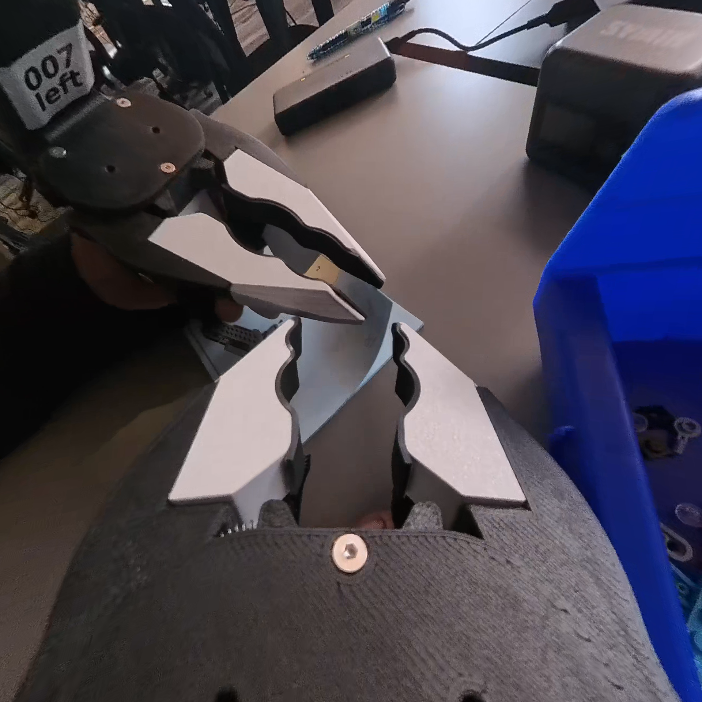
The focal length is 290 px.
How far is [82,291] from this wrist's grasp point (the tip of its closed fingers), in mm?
193

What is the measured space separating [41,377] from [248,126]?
0.35 metres

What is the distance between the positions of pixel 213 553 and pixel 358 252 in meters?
0.14

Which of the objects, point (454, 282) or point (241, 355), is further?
point (241, 355)

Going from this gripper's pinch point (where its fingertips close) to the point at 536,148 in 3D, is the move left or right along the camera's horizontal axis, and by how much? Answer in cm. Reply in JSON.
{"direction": "right", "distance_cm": 12.2}

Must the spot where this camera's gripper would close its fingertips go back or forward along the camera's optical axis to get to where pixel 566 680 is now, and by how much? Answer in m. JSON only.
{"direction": "back", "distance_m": 0.114}

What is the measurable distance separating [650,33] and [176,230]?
238 mm

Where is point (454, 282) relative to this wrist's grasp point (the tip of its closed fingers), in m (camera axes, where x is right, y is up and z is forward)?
(0.067, 0.028, 0.033)

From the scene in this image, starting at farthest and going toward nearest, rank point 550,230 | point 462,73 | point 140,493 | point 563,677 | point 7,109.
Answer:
point 462,73 > point 550,230 > point 7,109 > point 140,493 > point 563,677

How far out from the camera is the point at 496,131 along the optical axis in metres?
0.23

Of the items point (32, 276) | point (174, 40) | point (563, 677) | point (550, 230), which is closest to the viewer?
point (563, 677)

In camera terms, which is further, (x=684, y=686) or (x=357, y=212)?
(x=357, y=212)

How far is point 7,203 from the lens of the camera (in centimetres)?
281.1

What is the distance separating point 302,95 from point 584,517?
39.9cm

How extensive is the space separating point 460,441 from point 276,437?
48mm

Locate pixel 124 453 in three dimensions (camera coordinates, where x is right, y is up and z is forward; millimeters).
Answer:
(-164, -75, 214)

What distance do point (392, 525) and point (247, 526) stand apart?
0.10 metres

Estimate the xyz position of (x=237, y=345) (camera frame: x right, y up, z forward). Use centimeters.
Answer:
(-8.5, 0.4, 22.0)

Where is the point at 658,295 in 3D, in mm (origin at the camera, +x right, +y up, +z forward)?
(120, 21, 115)

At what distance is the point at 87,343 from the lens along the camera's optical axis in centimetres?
23.6

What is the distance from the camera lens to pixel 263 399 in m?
0.09

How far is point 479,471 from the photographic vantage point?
0.226ft

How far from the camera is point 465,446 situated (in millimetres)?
75

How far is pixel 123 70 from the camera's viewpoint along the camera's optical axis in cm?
239.3

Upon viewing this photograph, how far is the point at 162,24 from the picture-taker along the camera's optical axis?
2224 mm

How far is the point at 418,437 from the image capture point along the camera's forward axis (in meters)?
0.08

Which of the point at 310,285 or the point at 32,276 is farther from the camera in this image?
the point at 32,276
